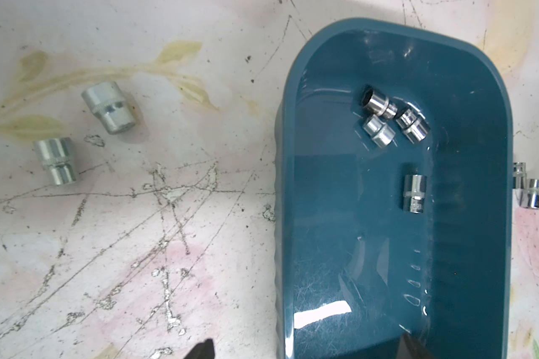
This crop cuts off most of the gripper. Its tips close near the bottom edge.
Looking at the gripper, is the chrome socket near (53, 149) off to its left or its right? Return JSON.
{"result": "left"}
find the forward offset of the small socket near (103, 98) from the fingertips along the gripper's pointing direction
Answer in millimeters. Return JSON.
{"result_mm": 95}
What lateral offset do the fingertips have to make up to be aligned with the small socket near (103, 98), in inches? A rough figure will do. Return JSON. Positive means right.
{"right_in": -4}
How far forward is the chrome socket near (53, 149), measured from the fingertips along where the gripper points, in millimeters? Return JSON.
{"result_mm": 79}
